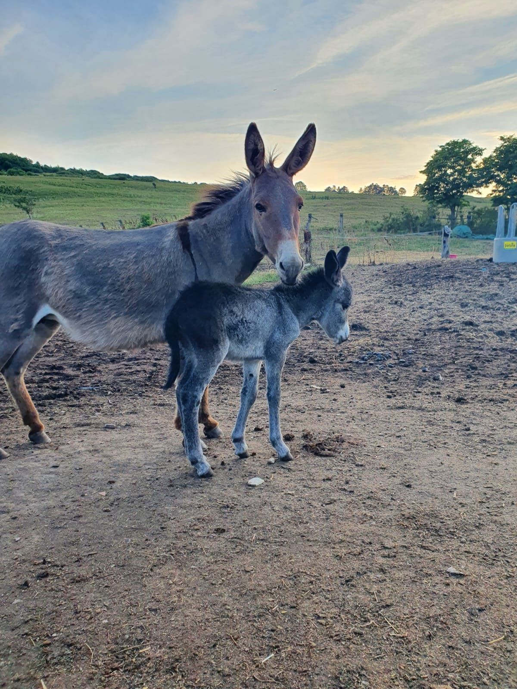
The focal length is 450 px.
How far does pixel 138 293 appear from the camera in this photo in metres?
4.70

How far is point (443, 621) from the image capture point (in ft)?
8.50

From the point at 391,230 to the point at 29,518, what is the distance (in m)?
49.3

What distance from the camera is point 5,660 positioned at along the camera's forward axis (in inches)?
95.0

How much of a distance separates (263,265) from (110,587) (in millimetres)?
20261

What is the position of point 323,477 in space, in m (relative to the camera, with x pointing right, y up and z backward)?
(0.62, -1.27, -4.29)

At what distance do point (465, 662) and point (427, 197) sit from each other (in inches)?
2281

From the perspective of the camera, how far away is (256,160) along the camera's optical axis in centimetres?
461

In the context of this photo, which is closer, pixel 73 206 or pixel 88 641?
pixel 88 641

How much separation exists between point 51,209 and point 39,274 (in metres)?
56.7

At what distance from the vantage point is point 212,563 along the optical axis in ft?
10.3

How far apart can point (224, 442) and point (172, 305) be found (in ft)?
5.70

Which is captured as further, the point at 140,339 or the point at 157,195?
the point at 157,195

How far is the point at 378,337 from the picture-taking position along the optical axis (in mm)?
9422

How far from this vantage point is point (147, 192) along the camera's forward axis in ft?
243

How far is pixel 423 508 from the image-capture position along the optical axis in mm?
3736

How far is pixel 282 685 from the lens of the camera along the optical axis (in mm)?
2223

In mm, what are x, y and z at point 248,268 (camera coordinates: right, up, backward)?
(-113, 851, -4992)

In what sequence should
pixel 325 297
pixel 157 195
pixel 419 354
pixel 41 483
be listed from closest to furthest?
pixel 41 483
pixel 325 297
pixel 419 354
pixel 157 195

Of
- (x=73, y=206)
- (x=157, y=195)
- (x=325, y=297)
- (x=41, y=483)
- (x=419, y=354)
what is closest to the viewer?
(x=41, y=483)

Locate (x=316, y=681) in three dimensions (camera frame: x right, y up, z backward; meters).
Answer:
(0.29, -1.68, -2.23)

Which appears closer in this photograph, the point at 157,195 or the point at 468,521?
the point at 468,521

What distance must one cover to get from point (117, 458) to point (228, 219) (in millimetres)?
2864
